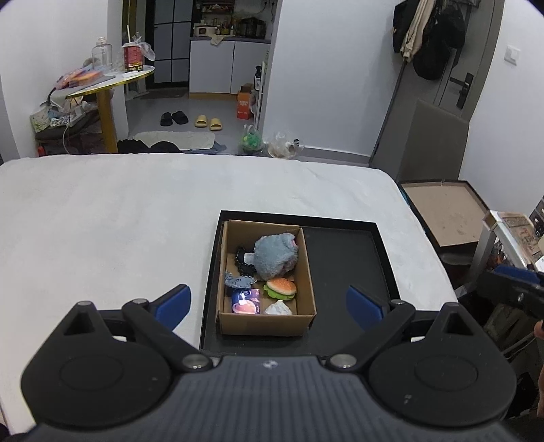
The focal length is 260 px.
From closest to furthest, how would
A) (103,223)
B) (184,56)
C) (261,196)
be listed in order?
1. (103,223)
2. (261,196)
3. (184,56)

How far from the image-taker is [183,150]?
1517mm

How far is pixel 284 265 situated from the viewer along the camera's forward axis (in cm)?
44.0

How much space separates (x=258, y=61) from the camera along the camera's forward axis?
2.11 metres

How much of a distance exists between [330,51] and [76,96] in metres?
1.33

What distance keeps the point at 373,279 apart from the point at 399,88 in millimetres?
1437

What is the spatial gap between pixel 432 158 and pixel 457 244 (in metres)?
0.42

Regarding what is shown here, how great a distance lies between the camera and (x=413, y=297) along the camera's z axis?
46.8 centimetres

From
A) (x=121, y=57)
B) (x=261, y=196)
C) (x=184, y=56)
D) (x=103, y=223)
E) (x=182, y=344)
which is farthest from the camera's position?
(x=184, y=56)

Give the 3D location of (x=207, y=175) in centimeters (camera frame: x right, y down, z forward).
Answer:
(-17.5, -14.1, 70.6)

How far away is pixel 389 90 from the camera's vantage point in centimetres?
137.4

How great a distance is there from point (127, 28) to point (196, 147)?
206.0cm

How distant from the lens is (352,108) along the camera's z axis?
4.869 feet

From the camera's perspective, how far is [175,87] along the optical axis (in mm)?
2587

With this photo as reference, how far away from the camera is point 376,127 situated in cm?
158.1

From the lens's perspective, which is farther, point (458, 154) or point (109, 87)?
point (458, 154)

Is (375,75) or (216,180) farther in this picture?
(375,75)

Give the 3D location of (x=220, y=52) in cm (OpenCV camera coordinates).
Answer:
(-47.0, -167.0, 201.6)

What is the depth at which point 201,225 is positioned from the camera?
0.56 meters

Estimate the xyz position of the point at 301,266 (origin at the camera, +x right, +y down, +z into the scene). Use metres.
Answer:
(0.055, 0.071, 0.427)

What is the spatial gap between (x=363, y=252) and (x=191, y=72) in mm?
2467

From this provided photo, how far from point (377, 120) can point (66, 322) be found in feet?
6.10

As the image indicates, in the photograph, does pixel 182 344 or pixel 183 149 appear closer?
pixel 182 344
